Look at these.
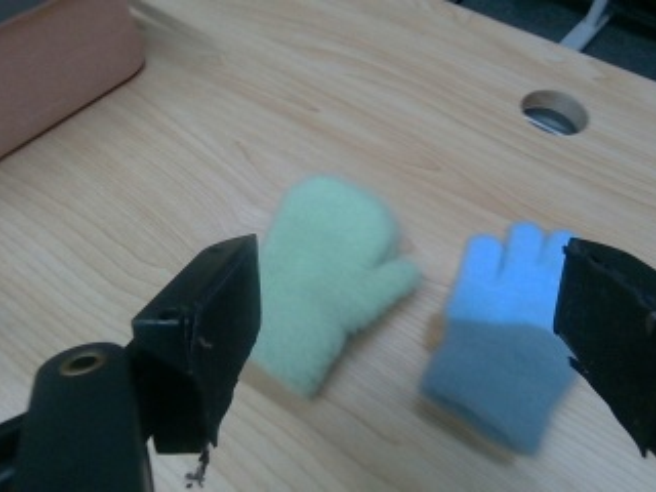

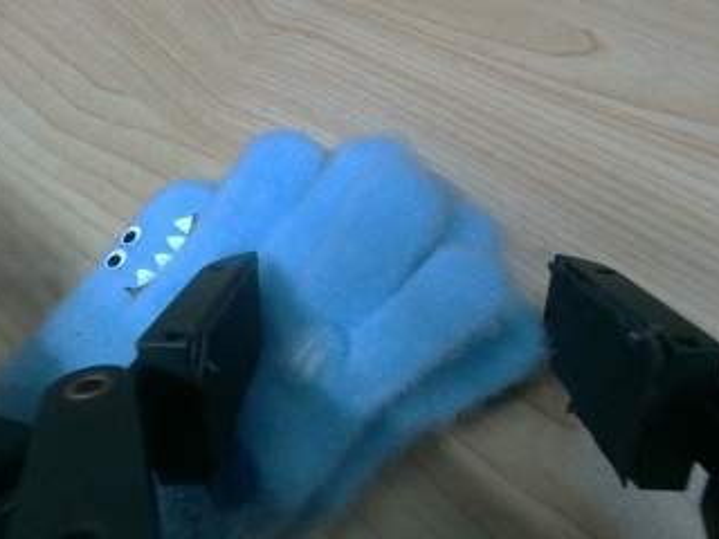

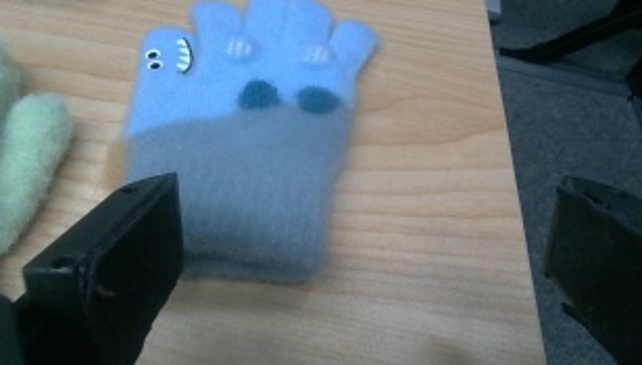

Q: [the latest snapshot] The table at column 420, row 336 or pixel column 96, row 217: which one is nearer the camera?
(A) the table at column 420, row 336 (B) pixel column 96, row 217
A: (B)
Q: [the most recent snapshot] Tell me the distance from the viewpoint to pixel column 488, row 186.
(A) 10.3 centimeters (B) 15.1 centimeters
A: (B)
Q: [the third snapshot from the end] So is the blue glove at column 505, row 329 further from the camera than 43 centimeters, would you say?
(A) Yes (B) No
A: (B)
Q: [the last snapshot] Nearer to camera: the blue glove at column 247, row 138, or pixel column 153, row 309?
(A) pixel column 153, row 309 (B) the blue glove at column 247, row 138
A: (A)
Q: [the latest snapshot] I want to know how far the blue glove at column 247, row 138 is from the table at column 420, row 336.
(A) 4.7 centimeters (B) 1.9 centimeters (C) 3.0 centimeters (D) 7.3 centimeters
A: (D)
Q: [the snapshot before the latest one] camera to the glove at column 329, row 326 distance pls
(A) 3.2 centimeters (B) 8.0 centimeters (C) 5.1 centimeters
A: (B)
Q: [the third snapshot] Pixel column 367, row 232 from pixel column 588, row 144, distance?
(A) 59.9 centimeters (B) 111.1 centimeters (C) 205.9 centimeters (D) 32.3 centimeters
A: (B)
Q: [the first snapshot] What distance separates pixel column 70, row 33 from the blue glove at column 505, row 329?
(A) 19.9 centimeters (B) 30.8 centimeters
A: (B)
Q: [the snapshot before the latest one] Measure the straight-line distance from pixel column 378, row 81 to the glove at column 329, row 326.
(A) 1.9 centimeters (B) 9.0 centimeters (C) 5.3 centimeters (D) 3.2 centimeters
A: (B)
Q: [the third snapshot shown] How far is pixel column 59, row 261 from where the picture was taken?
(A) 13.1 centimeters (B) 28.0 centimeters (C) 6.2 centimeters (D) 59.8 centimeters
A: (C)
